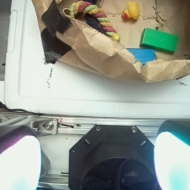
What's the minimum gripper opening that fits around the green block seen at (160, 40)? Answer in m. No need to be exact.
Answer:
About 0.03 m, judging by the image.
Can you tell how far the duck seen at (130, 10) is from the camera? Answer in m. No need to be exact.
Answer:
Depth: 0.27 m.
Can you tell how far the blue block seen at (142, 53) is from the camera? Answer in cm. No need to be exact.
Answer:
27 cm.
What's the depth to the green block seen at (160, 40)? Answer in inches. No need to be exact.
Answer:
It's roughly 11 in from the lens.
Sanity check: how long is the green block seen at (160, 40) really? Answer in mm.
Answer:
Approximately 64 mm.
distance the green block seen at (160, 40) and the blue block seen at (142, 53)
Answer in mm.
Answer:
39 mm or so.
